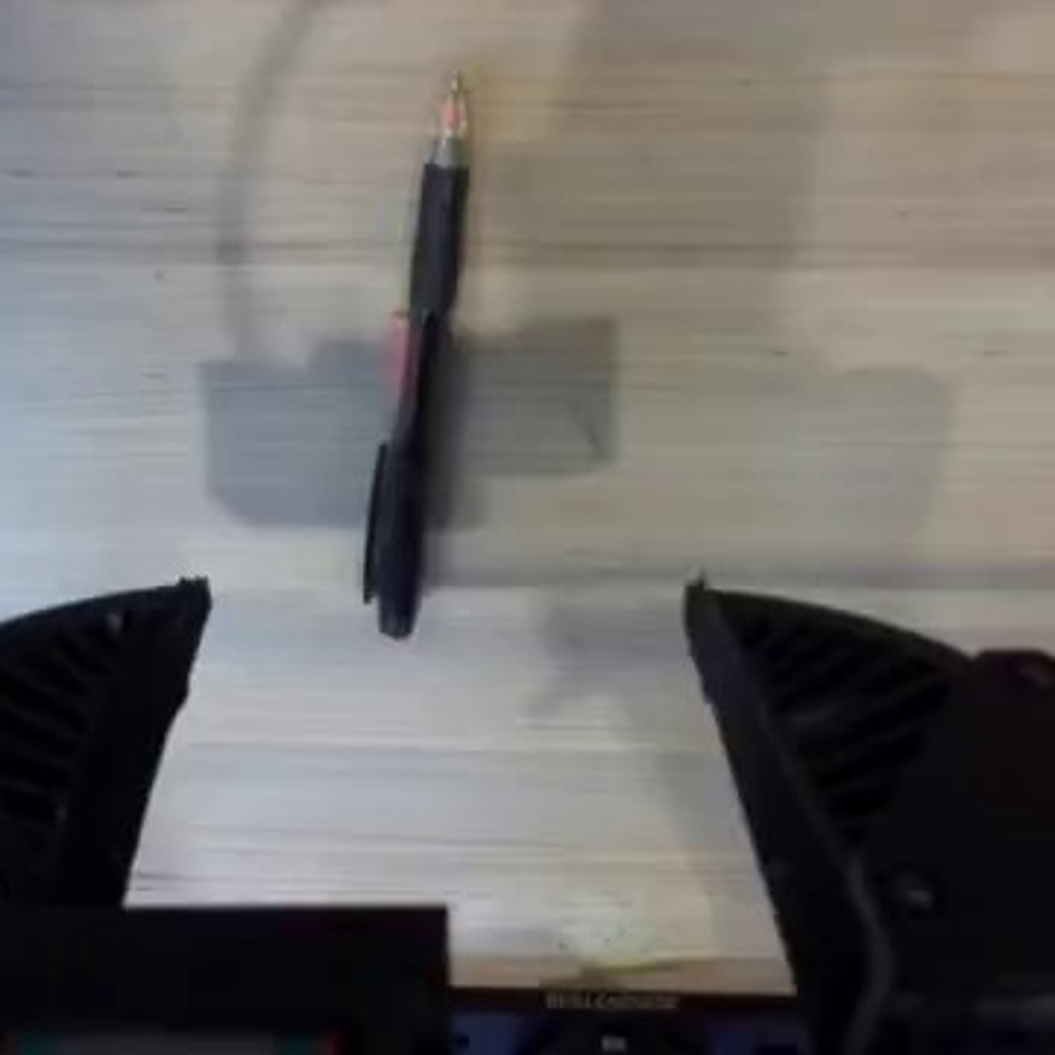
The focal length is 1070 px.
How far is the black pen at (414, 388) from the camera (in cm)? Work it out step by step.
Real size ~ 14.4 cm
Opposite edges: (385, 633), (452, 83)
Size in the image = sqrt((452 - 385)**2 + (633 - 83)**2) = 554 px
Depth = focal length * real size / size in the image = 1070 * 14.4 / 554 = 27.8 cm
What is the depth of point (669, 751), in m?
0.320
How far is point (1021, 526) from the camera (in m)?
0.288
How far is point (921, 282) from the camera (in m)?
0.264
